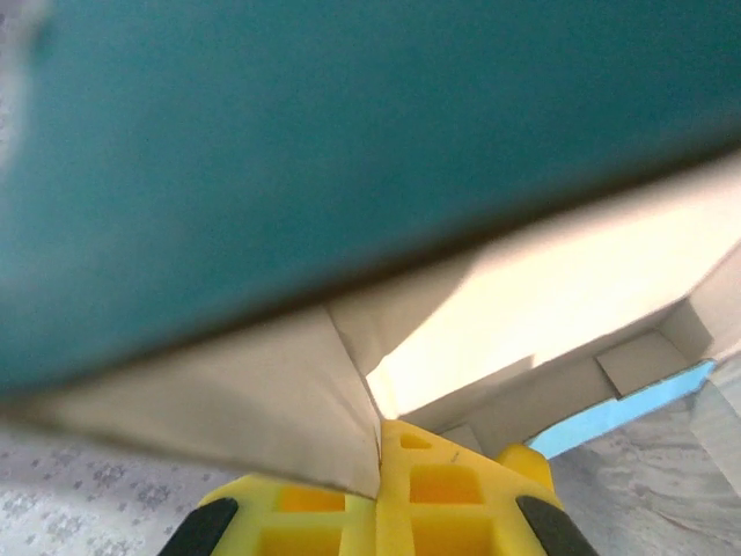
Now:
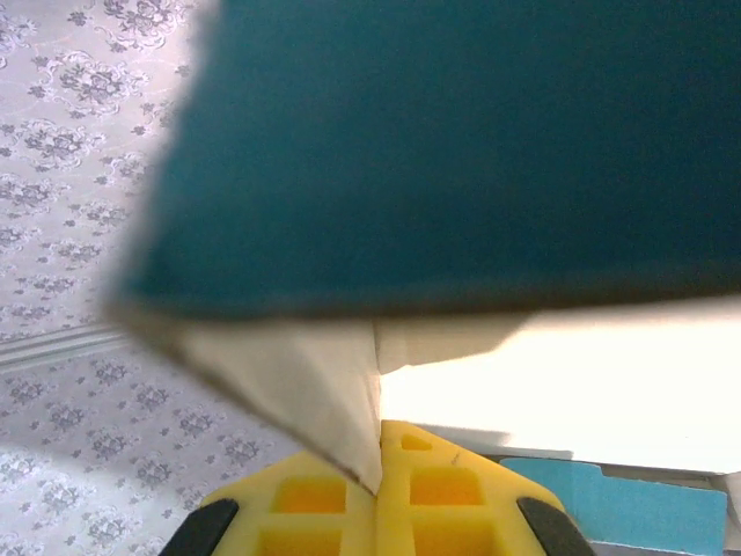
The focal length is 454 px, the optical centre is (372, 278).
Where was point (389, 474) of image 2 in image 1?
on the gripper
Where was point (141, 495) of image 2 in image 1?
[143, 515]
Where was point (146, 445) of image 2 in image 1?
[145, 470]
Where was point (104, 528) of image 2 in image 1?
[109, 550]
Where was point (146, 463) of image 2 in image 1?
[146, 486]
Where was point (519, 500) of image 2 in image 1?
on the gripper
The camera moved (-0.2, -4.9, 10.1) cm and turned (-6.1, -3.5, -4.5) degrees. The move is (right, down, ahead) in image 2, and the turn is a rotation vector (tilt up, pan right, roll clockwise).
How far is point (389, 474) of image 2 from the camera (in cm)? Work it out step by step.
Match in image 1: it moves with the camera, so can't triangulate
Estimated depth ≈ 7.1 cm
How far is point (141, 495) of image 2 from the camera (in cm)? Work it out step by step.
Match in image 1: (143, 515)
Lens distortion: small
With the camera's turn undone = (143, 515) rotated by (6.1, 3.5, 4.5) degrees = (171, 435)
Parallax in y = 435 - 495 = -60 px
Pixels from centre = 435 - 278 = 157 px
Depth = (focal length × move down - pixels from centre × move ahead) / parallax = (454 × (-4.9) - 157 × 10.1) / (-60) = (-2224.6 - 1585.7) / (-60) = -3810.3 / (-60) = 63.5 cm
